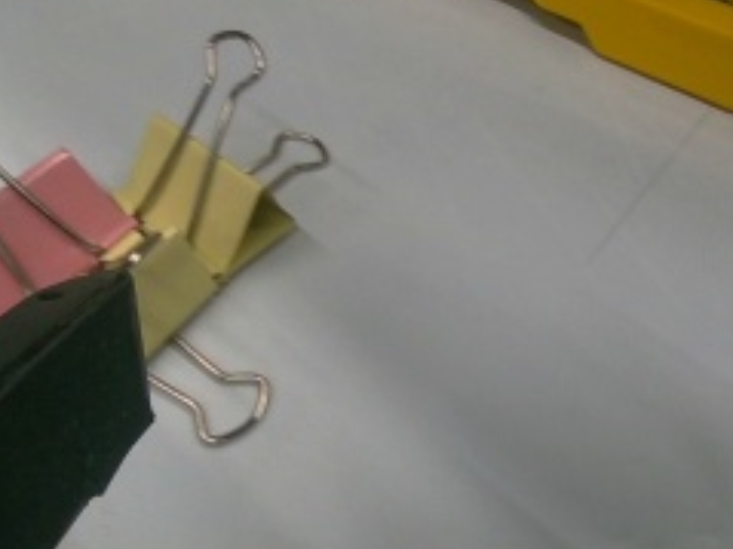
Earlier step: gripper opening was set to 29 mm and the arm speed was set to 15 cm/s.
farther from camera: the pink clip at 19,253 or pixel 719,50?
Pixel 719,50 is deeper.
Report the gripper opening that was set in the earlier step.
29 mm
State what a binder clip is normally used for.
A binder clip is normally used to hold sheets of paper together.
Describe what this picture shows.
Pink and yellow binder clips with metal wire handles lie on a pale surface, with a dark gripper part at the lower left and part of a yellow object at the upper right.
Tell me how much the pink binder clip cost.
I can't tell the price of the pink binder clip from a photo.
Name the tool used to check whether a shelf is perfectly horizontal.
A spirit level
